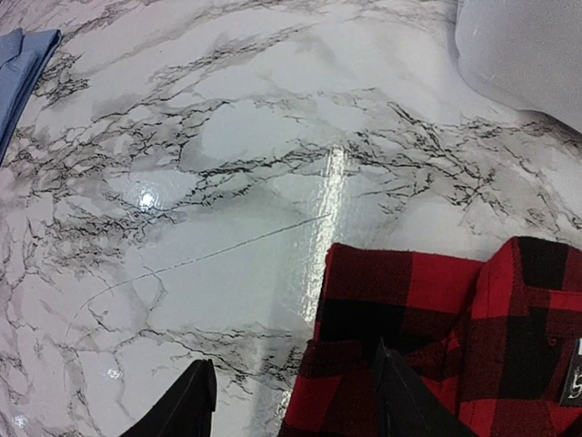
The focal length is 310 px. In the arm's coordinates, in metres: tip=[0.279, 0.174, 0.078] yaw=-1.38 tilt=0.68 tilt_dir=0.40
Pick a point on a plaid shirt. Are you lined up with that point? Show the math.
Plaid shirt: at (487, 332)
Going straight down, the gripper lands at: (297, 356)
Error right in the image ≈ 0.082 m
Error up in the image ≈ 0.004 m
Image right, in the arm's axes = (cos(yaw), sin(yaw)) = (cos(-1.38), sin(-1.38)) = (0.190, -0.982)
Image up, in the arm's axes = (-sin(yaw), cos(yaw)) = (0.982, 0.190)
Move = error right * image right + error up * image up = 0.082 * (0.190, -0.982) + 0.004 * (0.982, 0.190) = (0.020, -0.080) m
Target = tip + move = (0.279, 0.174) + (0.020, -0.080) = (0.299, 0.094) m
Distance to move = sqrt(0.020^2 + (-0.080)^2) = 0.082 m
Lined up (within 0.02 m)? 0.082 >= 0.02, so no
